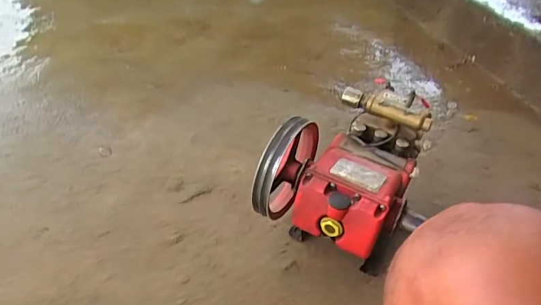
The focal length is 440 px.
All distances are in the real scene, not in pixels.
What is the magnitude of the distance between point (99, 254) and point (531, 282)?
2.289ft

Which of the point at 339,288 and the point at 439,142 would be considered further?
the point at 439,142

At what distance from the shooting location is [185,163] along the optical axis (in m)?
0.96

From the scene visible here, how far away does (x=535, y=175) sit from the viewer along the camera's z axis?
1.03 meters

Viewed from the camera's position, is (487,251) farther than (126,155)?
No

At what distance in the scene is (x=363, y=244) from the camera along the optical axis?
67.2cm

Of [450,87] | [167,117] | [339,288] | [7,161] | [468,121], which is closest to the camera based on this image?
[339,288]

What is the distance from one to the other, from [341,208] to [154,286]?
333mm

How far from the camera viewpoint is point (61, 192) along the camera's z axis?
861 millimetres

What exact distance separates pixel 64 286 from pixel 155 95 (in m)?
0.57

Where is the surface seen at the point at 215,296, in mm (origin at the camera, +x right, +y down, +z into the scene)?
(-87, 231, 718)

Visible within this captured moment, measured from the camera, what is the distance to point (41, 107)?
1087 mm

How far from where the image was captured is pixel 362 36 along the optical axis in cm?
169.5

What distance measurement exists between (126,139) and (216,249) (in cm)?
37.3

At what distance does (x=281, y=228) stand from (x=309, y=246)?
6.7cm

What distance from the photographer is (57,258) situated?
759 mm

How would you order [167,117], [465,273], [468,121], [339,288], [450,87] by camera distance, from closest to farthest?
1. [465,273]
2. [339,288]
3. [167,117]
4. [468,121]
5. [450,87]

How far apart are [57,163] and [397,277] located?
85.3 centimetres

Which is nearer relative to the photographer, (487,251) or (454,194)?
(487,251)

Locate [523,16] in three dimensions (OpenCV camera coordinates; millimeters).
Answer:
(844, -454, 1448)

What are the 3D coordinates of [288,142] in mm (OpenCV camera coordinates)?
(30, -16, 716)

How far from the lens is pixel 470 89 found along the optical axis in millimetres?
1401

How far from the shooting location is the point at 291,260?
783mm
